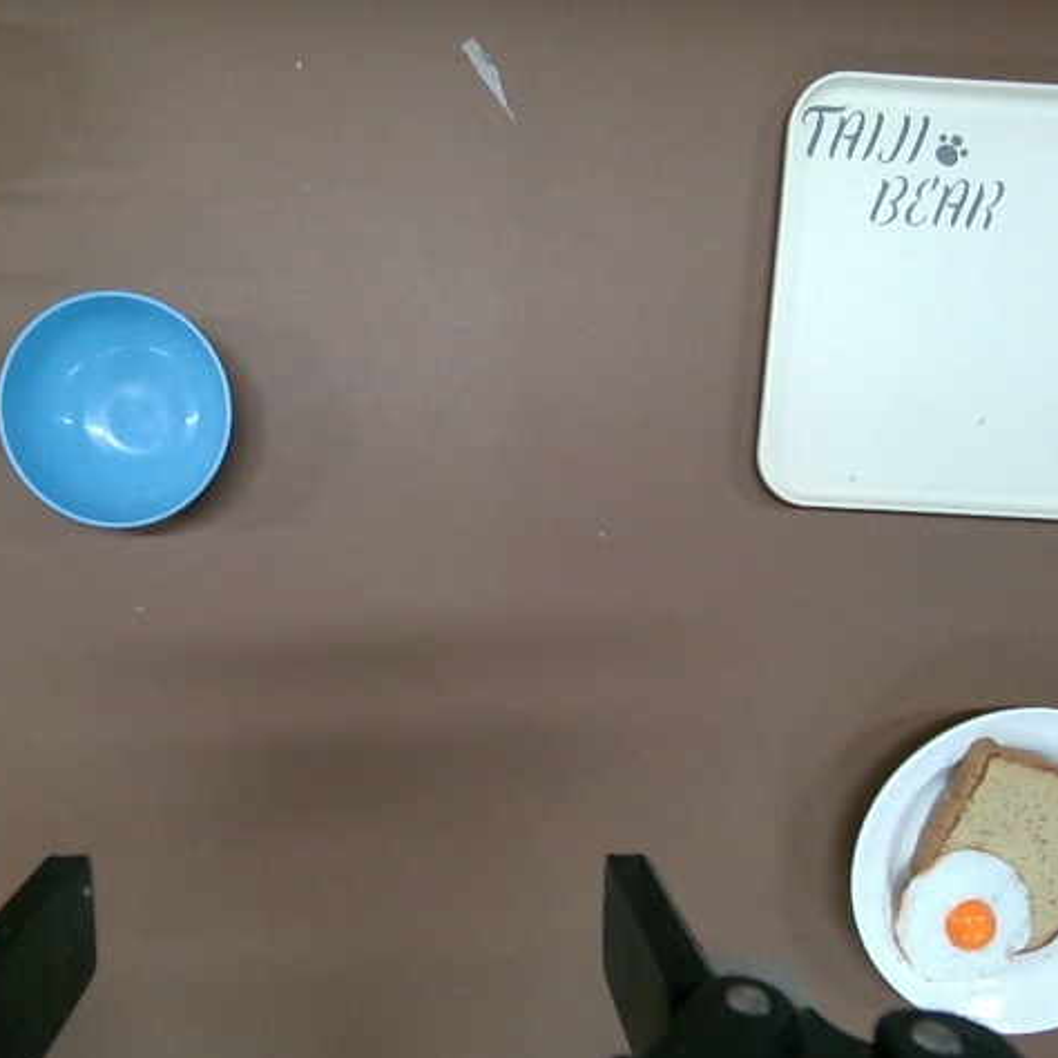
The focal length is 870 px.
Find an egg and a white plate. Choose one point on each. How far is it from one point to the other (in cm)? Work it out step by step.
Egg: at (963, 916), depth ≈ 54.9 cm
White plate: at (943, 329), depth ≈ 54.6 cm
Offset in the image plane ≈ 37.6 cm
Depth offset = 54.9 - 54.6 = 0.3 cm
Total distance = sqrt(offset in the image plane^2 + depth offset^2) = sqrt(37.6^2 + 0.3^2) = 37.6 cm
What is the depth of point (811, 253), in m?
0.542
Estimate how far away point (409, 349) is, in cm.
54.5
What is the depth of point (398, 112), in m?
0.531
